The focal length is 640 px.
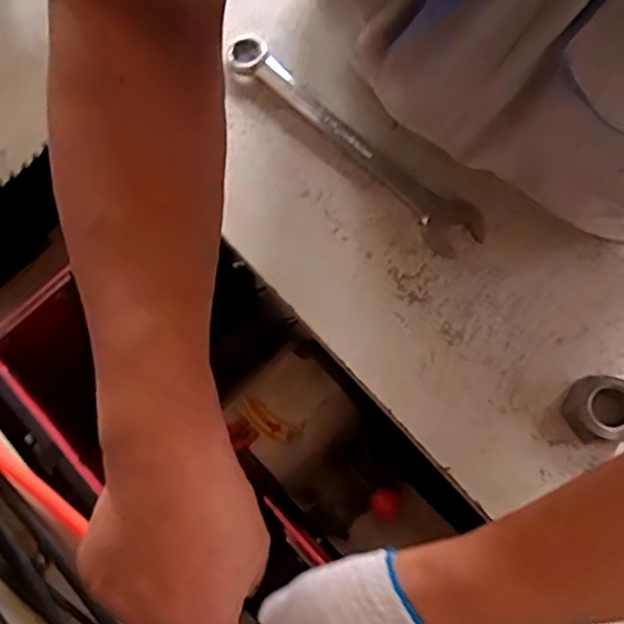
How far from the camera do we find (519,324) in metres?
0.505

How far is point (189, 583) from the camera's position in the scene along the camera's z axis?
28.6cm

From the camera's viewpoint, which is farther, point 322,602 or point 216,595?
point 322,602

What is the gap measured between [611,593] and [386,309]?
0.775 ft

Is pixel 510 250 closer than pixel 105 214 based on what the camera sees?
No

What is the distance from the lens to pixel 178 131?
329 mm

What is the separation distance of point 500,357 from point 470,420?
0.053 m

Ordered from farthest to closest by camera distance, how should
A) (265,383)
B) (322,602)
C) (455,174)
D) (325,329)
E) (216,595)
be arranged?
(265,383), (455,174), (325,329), (322,602), (216,595)

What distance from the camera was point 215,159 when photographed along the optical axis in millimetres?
357

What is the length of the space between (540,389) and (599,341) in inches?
2.24

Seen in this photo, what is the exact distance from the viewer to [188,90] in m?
0.339

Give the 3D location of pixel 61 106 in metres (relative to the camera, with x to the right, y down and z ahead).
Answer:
(-0.121, -0.098, 0.308)

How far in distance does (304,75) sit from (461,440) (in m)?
0.324

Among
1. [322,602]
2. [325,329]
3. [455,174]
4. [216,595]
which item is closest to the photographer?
[216,595]

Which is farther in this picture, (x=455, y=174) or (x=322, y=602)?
(x=455, y=174)

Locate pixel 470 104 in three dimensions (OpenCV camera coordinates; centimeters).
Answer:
(8.5, -11.2, 38.1)

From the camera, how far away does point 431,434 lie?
477 mm

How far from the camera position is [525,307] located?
50.9cm

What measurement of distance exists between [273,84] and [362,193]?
12.0 centimetres

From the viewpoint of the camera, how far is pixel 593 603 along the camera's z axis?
0.356m

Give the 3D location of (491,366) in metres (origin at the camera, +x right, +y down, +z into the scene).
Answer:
(0.130, 0.042, 0.494)

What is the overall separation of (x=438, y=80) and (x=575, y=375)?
245 mm

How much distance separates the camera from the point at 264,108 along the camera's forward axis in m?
0.547
